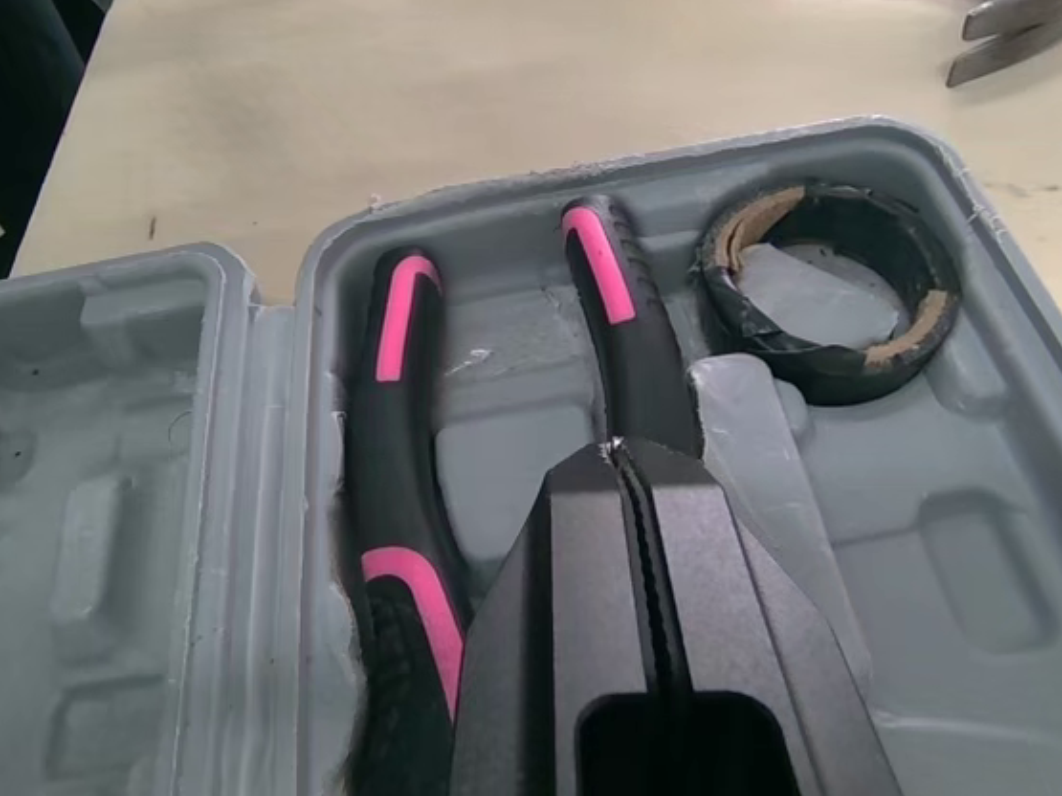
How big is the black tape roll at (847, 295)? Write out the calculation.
Physical size ≈ 4.4 cm
Opposite edges: (726, 210), (931, 355)
Size in the image = √((931 - 726)² + (355 - 210)²) = 251 px
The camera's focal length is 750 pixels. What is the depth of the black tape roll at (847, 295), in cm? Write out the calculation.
Distance from the camera = focal length · physical size / size in the image = 750 · 4.4 / 251 = 13.1 cm
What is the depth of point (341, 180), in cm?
18.2
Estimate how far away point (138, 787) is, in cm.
10.3
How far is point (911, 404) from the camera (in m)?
0.121
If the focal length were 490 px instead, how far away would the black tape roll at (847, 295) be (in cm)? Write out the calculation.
Distance from the camera = focal length · physical size / size in the image = 490 · 4.4 / 251 = 8.6 cm
